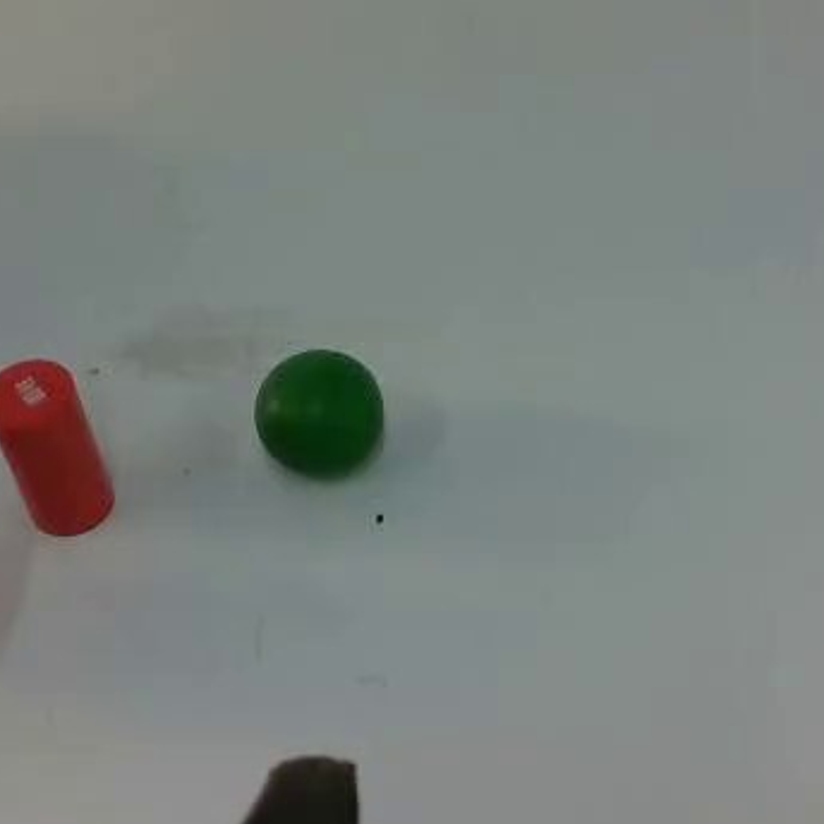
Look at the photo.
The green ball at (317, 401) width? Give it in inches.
1.7

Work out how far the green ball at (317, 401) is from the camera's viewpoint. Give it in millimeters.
486

